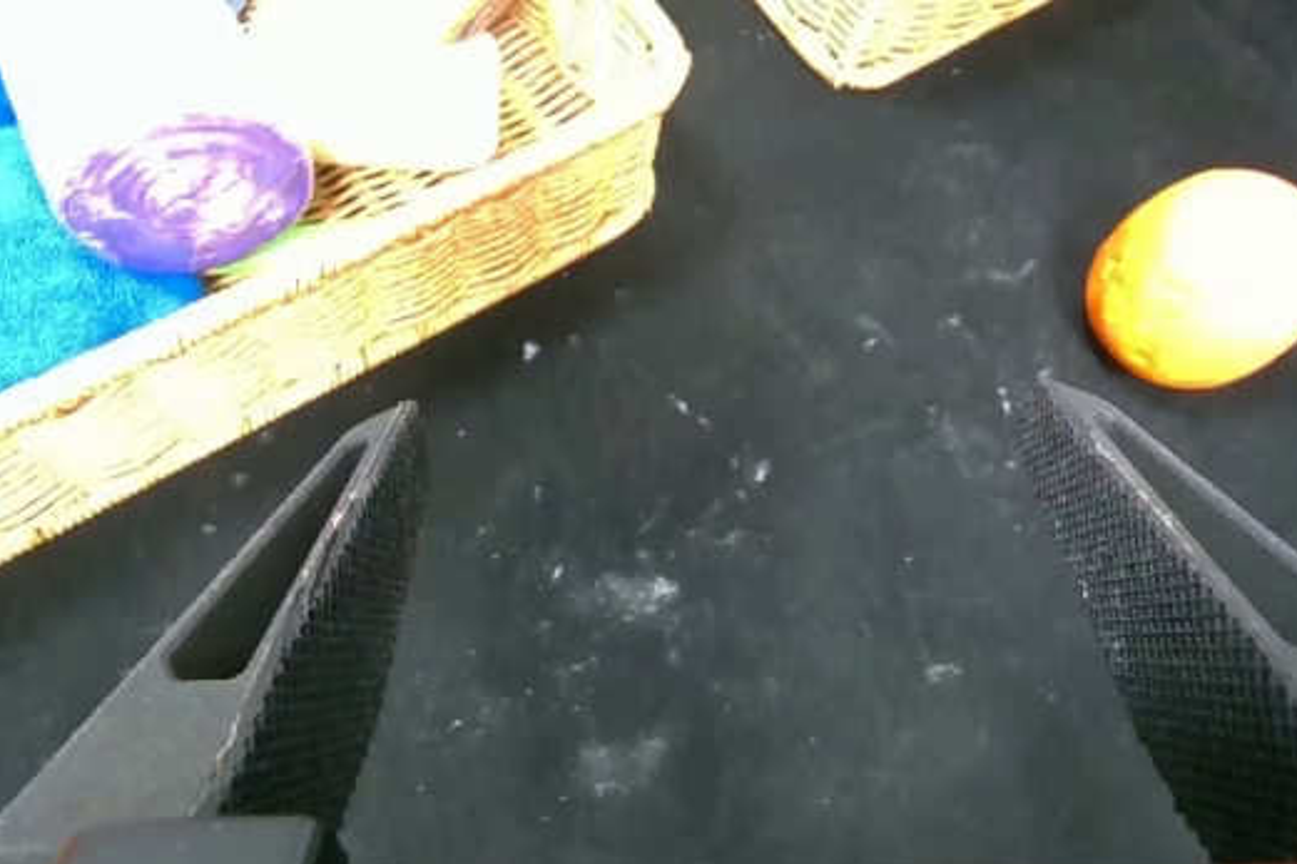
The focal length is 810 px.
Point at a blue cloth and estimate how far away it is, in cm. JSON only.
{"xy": [3, 300], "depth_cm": 20.8}
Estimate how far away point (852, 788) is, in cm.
24.3
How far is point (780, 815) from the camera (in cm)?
23.7
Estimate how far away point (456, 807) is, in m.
0.23
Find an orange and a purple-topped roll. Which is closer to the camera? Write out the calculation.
Orange: at (1213, 272), depth ≈ 25.9 cm
Purple-topped roll: at (173, 170), depth ≈ 20.8 cm
Compare the depths: 20.8 < 25.9
Answer: purple-topped roll
